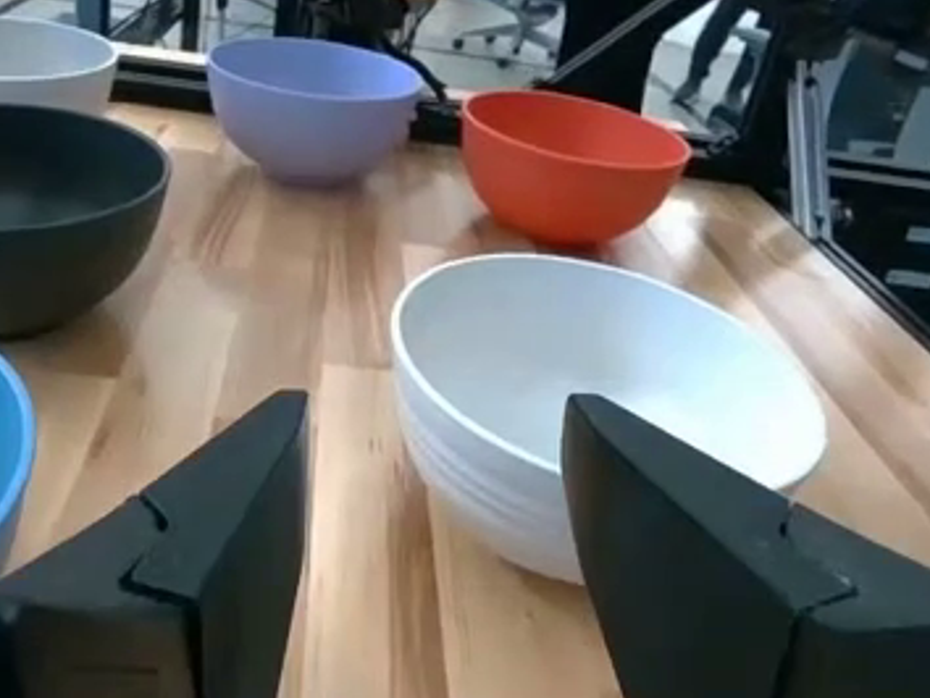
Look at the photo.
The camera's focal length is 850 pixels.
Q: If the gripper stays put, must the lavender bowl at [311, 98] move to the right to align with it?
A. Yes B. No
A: A.
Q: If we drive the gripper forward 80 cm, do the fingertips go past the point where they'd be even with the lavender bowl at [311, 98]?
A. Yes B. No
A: A.
